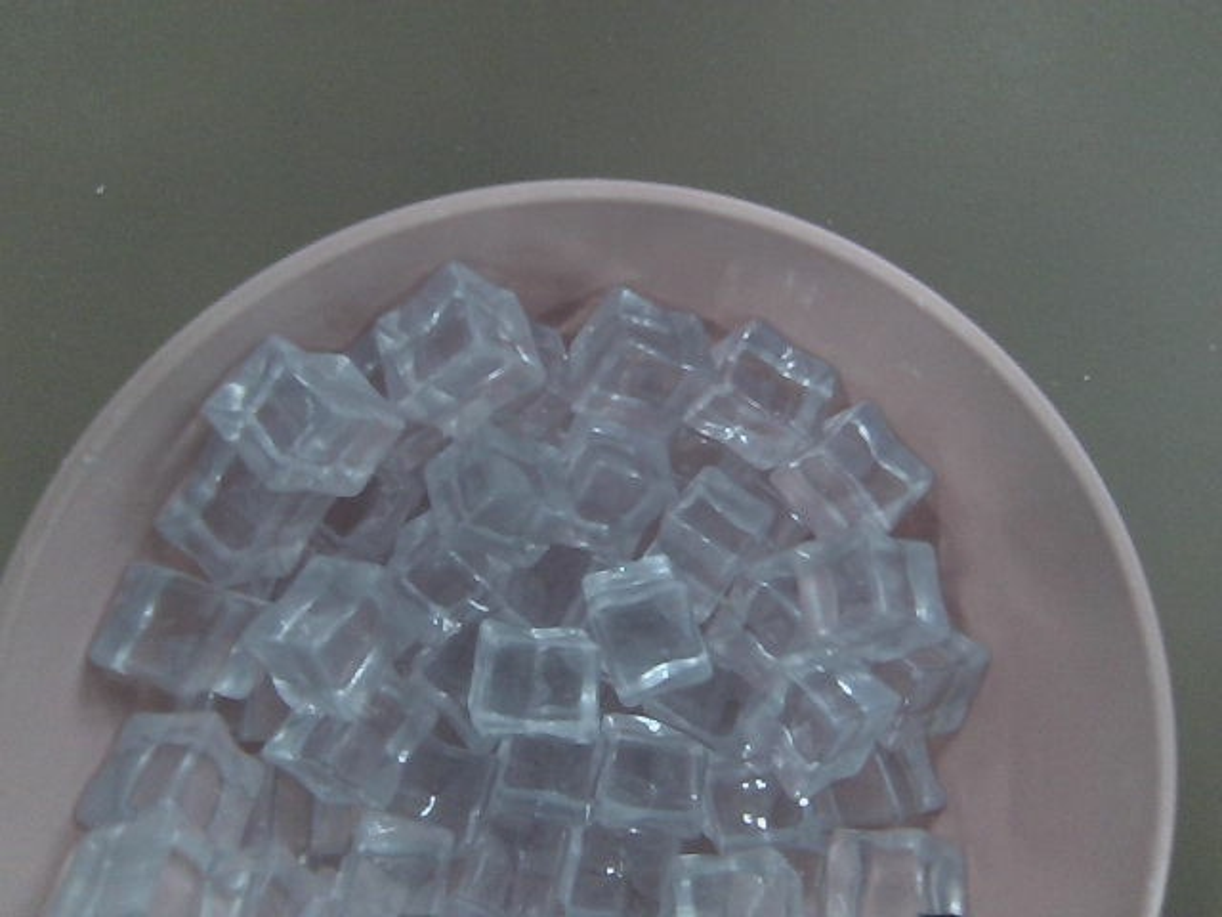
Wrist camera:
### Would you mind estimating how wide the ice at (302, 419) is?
3.2cm

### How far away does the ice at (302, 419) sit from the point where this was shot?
16.5cm

